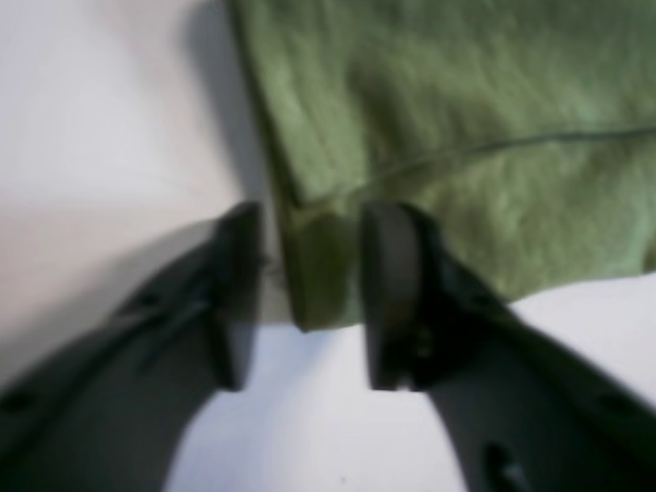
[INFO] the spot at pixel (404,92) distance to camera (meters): 0.113
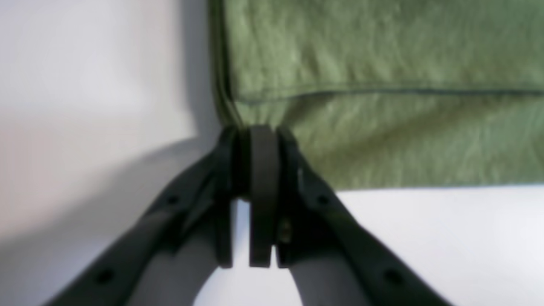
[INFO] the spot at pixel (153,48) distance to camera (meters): 0.116
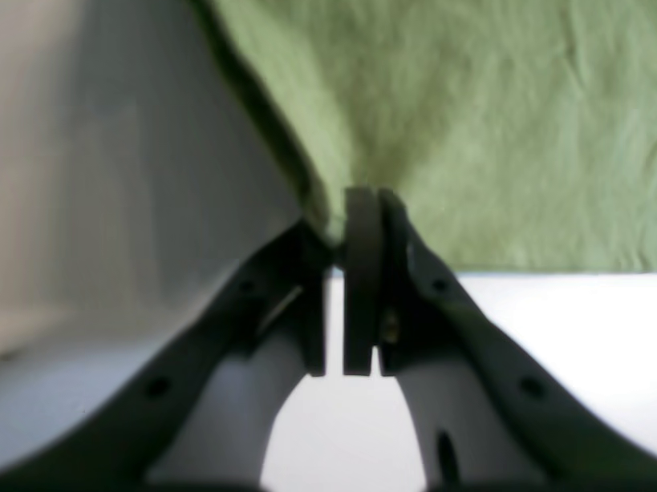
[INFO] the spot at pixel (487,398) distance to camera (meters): 0.061
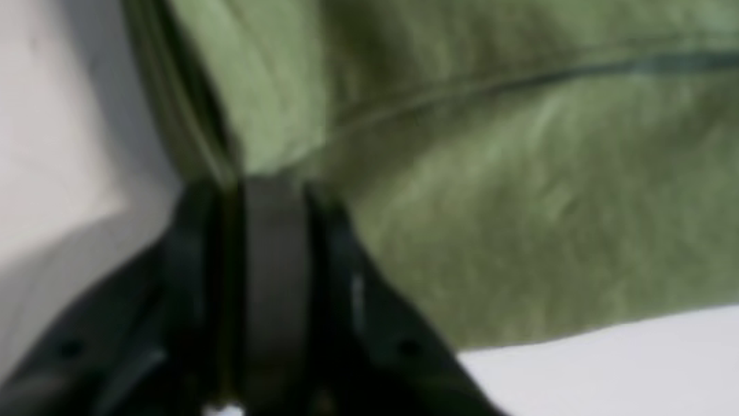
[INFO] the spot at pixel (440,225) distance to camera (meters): 0.121
